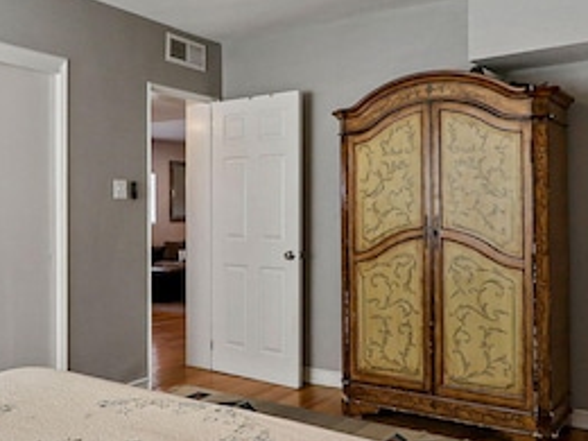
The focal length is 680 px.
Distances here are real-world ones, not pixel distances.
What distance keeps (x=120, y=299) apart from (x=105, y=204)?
616 millimetres

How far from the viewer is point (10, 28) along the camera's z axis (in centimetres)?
340

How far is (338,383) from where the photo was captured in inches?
187

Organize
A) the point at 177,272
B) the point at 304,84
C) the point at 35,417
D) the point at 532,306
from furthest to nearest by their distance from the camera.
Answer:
1. the point at 177,272
2. the point at 304,84
3. the point at 532,306
4. the point at 35,417

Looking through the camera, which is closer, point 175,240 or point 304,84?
point 304,84

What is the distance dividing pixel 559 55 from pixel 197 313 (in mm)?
2871

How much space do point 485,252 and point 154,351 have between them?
9.53 ft

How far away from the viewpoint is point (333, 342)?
4.76 metres

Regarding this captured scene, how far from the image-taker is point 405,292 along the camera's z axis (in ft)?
13.0

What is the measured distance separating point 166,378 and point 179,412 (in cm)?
297

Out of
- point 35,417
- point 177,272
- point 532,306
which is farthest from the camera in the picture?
point 177,272

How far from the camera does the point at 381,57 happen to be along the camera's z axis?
4.56 meters

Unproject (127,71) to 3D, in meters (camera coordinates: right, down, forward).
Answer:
(-1.07, -0.95, 4.22)

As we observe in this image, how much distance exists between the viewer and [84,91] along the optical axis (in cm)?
389

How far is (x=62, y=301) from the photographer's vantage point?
3749 mm

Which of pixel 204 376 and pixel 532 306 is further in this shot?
pixel 204 376

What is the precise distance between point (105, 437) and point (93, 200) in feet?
8.25

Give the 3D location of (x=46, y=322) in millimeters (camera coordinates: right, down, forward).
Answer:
(-1409, 582, 3704)

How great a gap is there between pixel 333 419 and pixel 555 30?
235 cm

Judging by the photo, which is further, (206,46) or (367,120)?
(206,46)

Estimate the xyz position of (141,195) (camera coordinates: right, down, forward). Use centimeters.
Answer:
(-100, -16, 435)

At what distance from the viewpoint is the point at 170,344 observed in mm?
5830

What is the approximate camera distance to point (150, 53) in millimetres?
4424
